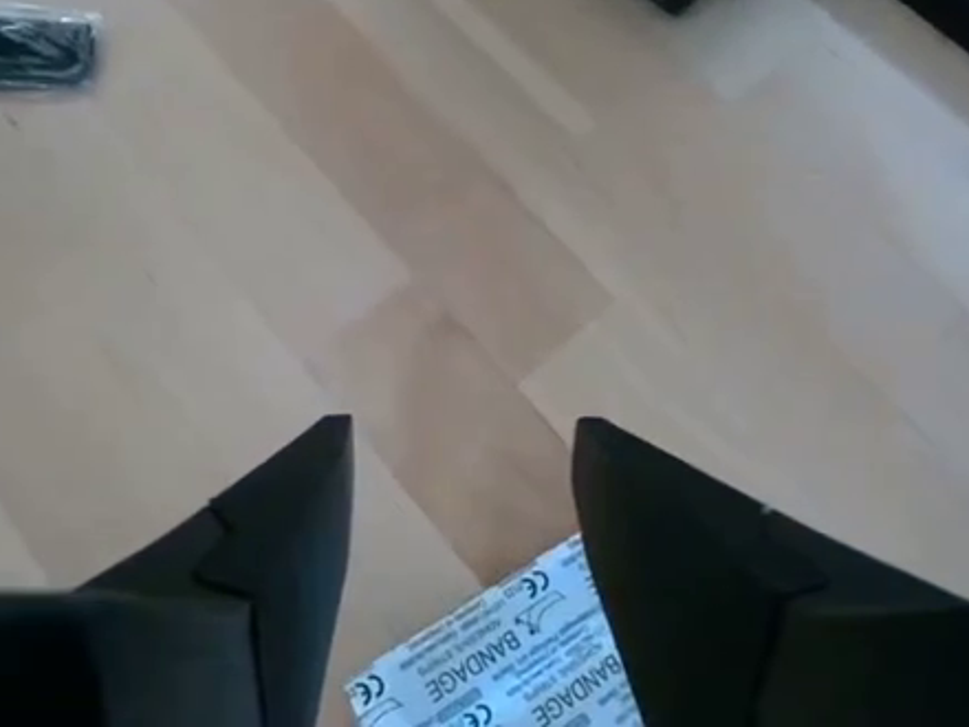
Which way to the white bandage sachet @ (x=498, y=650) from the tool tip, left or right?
Right
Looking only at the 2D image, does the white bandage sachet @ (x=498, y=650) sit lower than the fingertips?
Yes
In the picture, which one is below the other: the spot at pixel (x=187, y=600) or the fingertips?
The spot at pixel (x=187, y=600)
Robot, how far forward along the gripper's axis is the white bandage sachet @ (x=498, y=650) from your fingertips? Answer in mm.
57 mm
